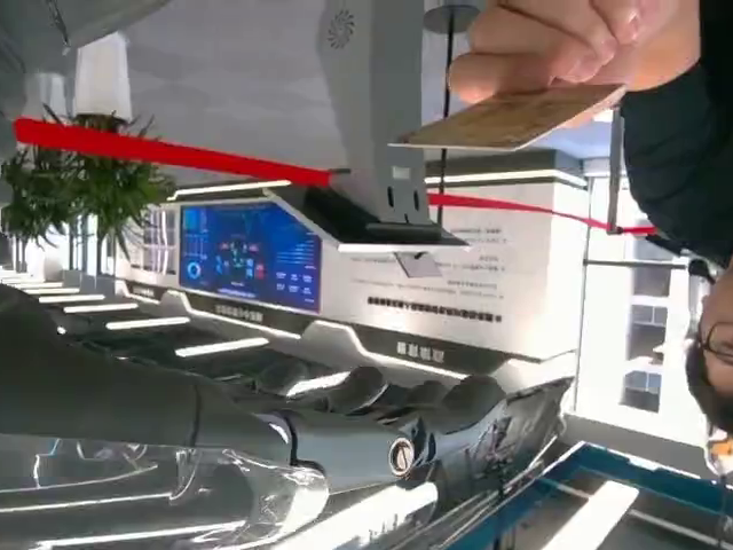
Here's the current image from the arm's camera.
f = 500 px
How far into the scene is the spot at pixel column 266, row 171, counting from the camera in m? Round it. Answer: 1.4 metres
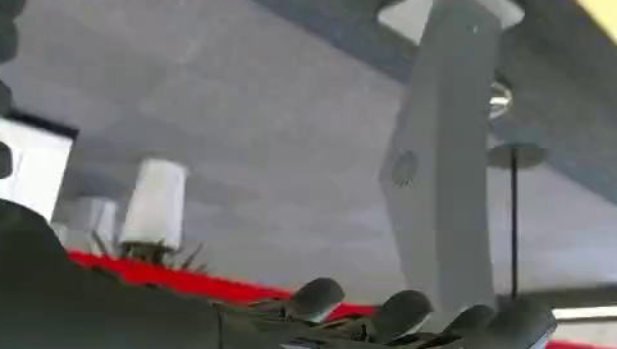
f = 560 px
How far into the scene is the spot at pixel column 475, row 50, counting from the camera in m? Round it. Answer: 1.5 metres
